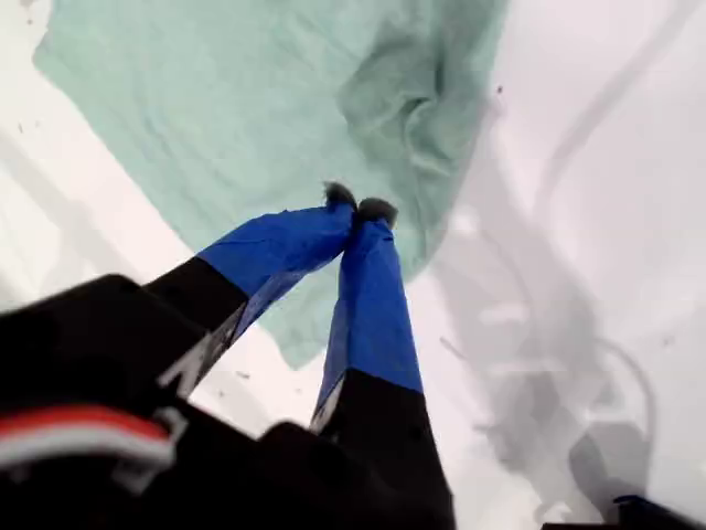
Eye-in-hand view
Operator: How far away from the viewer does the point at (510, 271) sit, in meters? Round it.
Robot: It's roughly 0.30 meters from the lens.
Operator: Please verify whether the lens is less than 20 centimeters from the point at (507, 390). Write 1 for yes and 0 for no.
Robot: 0
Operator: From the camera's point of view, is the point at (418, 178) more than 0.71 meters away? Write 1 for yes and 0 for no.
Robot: 0
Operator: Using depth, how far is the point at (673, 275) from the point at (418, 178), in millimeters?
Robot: Around 133 millimeters, point to point.
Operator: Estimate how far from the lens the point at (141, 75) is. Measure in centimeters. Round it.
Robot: Roughly 37 centimeters from the viewpoint.
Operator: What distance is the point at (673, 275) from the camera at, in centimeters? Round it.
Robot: 26 centimeters, roughly.
